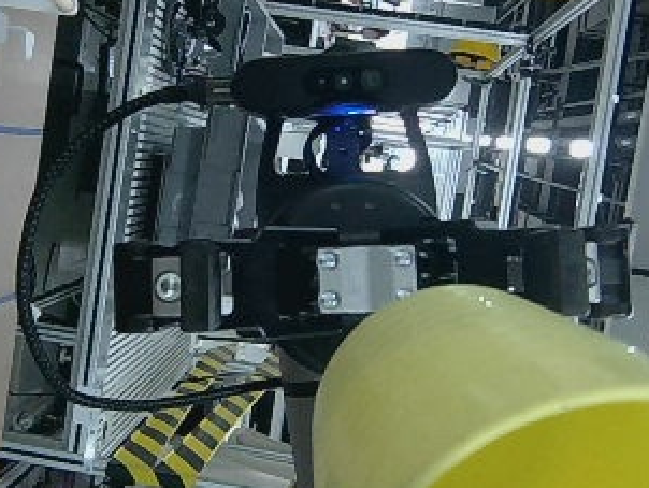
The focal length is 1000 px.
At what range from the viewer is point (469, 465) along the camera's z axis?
0.217 metres

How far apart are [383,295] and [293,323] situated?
0.028 metres

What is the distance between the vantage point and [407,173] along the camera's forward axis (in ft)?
1.242

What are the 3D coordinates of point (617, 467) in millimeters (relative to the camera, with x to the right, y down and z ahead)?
(57, 43, 200)

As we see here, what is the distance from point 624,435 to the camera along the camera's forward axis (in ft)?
0.648

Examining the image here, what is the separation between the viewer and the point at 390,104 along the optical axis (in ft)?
1.248

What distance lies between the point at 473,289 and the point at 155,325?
0.108 metres

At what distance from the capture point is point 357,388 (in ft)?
0.606

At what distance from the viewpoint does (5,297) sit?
1369mm

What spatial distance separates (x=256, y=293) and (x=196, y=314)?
0.074ft

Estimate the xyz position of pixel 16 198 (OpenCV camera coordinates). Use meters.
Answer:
(-0.428, -0.062, 1.356)

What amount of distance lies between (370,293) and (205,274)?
0.164 feet

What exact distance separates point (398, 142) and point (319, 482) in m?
0.226

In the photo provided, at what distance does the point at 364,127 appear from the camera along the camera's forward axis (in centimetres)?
38.3

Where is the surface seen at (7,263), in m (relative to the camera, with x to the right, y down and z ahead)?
(-0.440, 0.027, 1.359)

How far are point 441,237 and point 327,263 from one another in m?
0.040

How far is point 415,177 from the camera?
1.244 feet

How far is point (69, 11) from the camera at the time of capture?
0.921 meters
